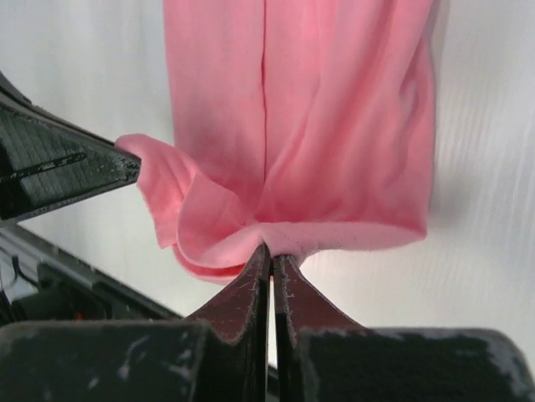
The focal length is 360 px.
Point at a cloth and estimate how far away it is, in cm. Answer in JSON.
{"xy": [304, 159], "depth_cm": 22.3}
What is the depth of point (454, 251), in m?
0.191
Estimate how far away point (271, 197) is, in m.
0.241
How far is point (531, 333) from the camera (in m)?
0.176
